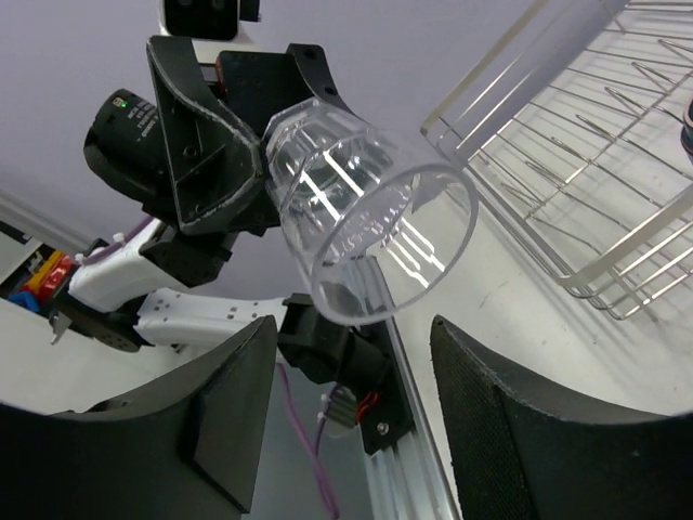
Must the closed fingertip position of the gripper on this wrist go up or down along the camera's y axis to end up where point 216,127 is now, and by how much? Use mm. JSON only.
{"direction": "up", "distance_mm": 78}

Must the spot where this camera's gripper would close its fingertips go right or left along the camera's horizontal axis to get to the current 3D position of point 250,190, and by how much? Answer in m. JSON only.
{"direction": "left", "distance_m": 0.039}

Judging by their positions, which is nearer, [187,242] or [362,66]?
[187,242]

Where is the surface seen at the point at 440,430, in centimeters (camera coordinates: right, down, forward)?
(8.7, 16.7, 43.3)

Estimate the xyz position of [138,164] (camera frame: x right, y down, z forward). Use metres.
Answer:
(-0.145, -0.069, 0.282)

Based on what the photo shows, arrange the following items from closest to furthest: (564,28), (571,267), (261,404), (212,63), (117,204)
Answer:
(261,404), (212,63), (571,267), (564,28), (117,204)

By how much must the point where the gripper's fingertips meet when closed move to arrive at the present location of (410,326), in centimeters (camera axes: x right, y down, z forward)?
(7.5, 6.1, 41.5)

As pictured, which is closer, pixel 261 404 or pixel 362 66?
pixel 261 404

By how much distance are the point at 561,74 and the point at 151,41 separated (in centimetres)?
59.1

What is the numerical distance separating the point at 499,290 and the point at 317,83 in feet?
1.095

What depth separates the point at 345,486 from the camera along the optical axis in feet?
1.614

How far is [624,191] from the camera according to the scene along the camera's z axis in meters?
0.419

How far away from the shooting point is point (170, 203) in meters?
0.312

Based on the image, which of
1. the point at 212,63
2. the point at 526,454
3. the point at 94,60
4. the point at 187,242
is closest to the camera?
the point at 526,454

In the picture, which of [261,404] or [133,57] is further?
[133,57]

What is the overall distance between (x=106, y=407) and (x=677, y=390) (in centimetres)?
35.5

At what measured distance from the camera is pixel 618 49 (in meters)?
0.538

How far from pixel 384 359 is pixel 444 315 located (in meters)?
0.091

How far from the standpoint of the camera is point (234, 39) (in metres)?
0.256

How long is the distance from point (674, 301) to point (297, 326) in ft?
1.146

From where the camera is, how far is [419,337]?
0.539 metres

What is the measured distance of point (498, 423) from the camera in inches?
3.11

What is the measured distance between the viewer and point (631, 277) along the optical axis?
1.207ft

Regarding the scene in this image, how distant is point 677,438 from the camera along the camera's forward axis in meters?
0.039

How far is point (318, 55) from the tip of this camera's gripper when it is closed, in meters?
0.169

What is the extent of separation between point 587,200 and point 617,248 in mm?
204

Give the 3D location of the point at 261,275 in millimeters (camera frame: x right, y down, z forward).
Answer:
(-175, 17, 796)
